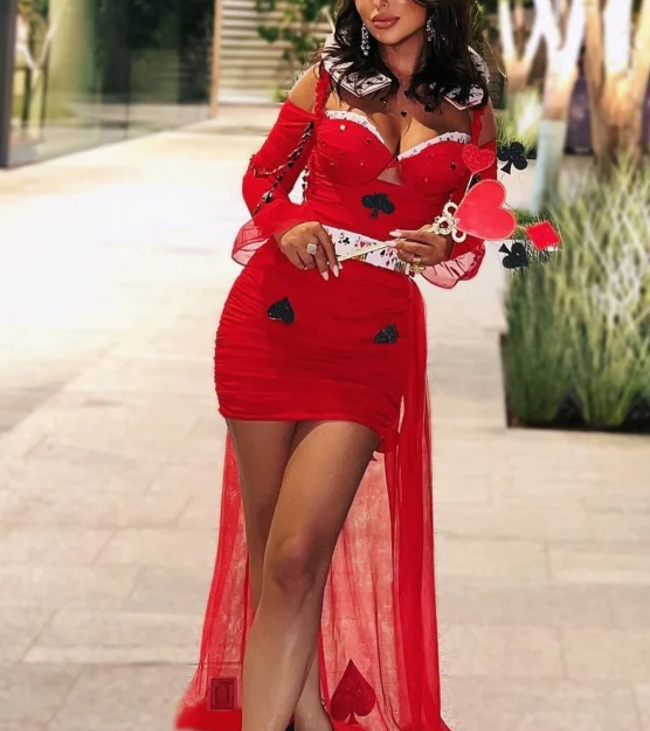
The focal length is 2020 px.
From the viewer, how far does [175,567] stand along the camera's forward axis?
250 inches

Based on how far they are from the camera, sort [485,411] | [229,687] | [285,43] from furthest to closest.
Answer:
[285,43]
[485,411]
[229,687]

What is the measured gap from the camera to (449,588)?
6.22 meters

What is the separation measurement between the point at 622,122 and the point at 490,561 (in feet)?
22.4

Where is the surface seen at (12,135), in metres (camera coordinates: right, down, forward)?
(-3.54, -2.61, 22.93)

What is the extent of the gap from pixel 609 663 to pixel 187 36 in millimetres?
30676

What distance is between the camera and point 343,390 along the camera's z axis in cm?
397

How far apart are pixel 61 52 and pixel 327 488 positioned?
21.9 m

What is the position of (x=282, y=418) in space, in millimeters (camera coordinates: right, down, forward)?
(-84, 104, 3980)

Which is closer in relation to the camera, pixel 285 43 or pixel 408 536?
pixel 408 536

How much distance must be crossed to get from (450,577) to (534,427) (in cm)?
277

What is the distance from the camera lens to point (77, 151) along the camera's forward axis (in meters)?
26.7

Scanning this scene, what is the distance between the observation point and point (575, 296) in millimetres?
9218

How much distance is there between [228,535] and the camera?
14.7 ft

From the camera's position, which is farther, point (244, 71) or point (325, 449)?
point (244, 71)

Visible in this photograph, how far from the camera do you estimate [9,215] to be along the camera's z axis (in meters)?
17.5

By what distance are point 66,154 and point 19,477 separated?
18.8m

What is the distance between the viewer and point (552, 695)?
5190 mm

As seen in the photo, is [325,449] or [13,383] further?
[13,383]

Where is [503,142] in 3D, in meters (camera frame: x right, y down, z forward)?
(0.36, -0.45, 4.04)

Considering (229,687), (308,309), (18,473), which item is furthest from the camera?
(18,473)

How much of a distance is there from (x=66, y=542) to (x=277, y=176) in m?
2.84

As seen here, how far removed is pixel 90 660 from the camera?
5379mm
